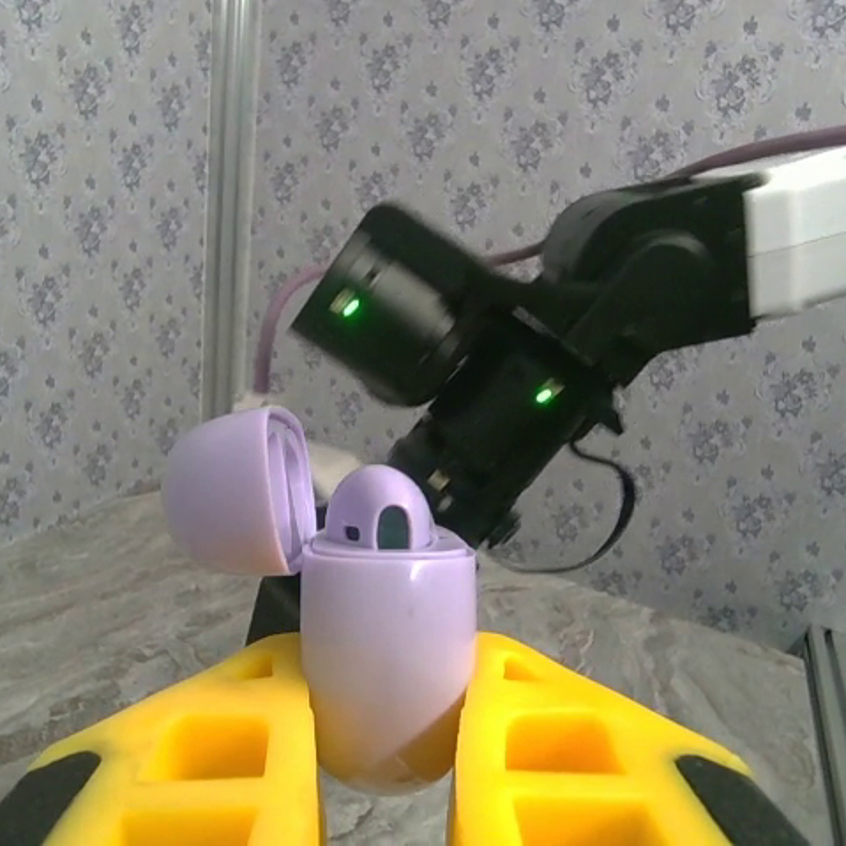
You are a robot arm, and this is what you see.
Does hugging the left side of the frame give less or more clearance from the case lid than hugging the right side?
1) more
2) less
2) less
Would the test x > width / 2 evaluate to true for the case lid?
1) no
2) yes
1) no
